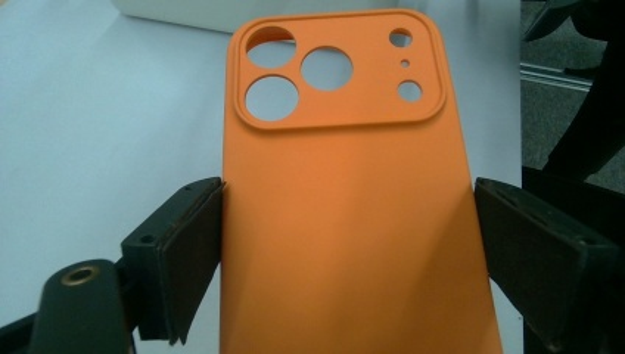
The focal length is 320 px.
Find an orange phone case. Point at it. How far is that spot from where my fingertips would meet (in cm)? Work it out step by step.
Where the fingertips would meet: at (339, 198), depth ≈ 11.4 cm
Orange phone case: at (354, 276), depth ≈ 8.0 cm
Ahead = object depth − fingertip depth = 8.0 − 11.4 = -3.4 cm
Right of the fingertips ≈ 0.1 cm
Down from the fingertips ≈ 1.7 cm
Distance = √(ahead² + right² + down²) = √((-3.4)² + 0.1² + 1.7²) = 3.8 cm
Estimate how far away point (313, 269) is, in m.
0.081
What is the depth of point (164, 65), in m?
0.277
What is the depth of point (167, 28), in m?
0.300
